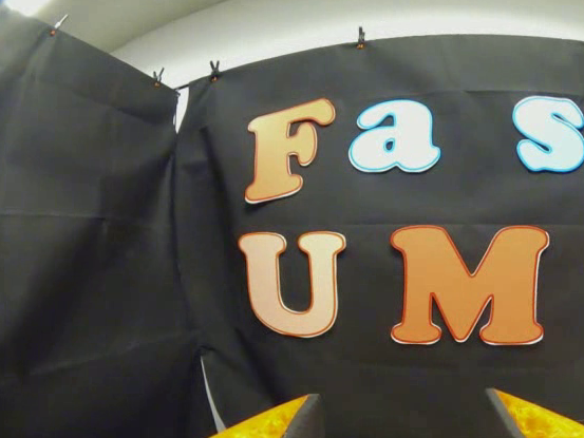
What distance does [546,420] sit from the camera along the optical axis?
75 millimetres

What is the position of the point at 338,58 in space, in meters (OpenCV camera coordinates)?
(0.101, -0.553, 0.917)

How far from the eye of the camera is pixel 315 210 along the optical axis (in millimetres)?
869

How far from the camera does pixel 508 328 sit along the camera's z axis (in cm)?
57.7

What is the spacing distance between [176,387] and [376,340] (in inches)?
26.21

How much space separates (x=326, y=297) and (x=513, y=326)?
1.507 ft

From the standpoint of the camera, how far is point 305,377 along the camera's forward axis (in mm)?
853

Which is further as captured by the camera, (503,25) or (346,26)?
(346,26)

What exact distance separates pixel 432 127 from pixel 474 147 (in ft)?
0.389

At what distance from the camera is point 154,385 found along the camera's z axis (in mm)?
841

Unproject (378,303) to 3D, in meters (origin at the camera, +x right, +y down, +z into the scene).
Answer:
(0.199, 0.225, 0.749)

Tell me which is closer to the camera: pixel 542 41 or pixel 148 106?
pixel 542 41

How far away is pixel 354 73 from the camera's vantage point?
2.886 feet

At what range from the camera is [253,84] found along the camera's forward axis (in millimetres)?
1072

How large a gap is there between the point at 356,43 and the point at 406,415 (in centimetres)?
119.7

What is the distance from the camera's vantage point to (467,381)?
2.007ft

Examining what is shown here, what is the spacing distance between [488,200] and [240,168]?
2.317 ft

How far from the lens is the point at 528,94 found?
61.3cm

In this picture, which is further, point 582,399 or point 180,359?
point 180,359

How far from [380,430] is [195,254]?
0.832 metres

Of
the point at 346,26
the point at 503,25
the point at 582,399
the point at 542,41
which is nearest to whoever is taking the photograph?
the point at 582,399

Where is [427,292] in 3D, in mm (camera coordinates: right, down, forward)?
(295, 186, 685)

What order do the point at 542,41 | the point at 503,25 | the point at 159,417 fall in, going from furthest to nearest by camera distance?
the point at 159,417
the point at 503,25
the point at 542,41
